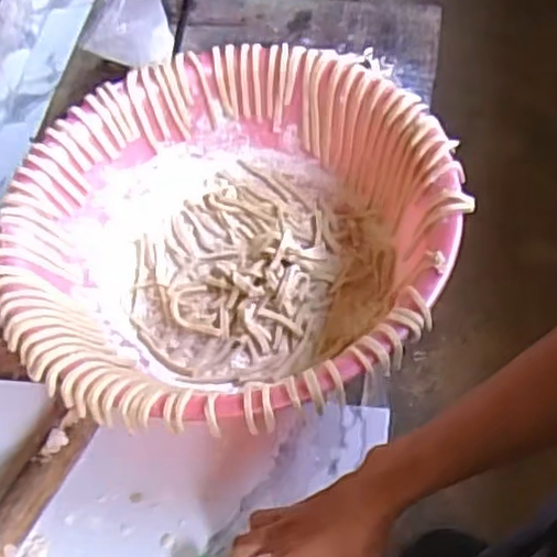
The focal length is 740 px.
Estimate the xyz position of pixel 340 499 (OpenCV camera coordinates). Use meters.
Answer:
(0.045, 0.161, 0.529)

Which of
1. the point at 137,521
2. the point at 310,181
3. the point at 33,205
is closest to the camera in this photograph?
the point at 137,521

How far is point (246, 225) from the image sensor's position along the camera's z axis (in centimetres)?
83.0

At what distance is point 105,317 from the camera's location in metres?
0.776

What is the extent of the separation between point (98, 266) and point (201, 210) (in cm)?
13.0

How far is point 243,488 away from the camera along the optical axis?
66.3cm

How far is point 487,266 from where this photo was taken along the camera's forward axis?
174.6 centimetres

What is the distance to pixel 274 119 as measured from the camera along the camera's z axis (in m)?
0.863

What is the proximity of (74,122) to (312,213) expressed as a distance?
0.254m

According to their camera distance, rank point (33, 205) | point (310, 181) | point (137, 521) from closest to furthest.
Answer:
point (137, 521)
point (33, 205)
point (310, 181)

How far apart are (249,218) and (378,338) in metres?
0.275

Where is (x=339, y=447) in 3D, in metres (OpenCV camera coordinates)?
(0.057, 0.155, 0.672)

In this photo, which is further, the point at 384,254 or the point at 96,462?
the point at 384,254

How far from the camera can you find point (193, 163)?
34.35 inches

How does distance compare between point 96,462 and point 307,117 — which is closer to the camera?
point 96,462

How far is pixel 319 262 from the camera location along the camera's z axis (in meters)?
0.783

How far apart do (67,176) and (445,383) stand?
1.110m

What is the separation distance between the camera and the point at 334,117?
811mm

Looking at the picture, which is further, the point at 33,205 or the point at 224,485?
the point at 33,205

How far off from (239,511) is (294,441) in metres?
0.081

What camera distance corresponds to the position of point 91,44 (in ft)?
2.861

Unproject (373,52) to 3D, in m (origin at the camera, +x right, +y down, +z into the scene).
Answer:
(0.125, -0.288, 0.968)

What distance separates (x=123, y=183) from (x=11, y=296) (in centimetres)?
20.7
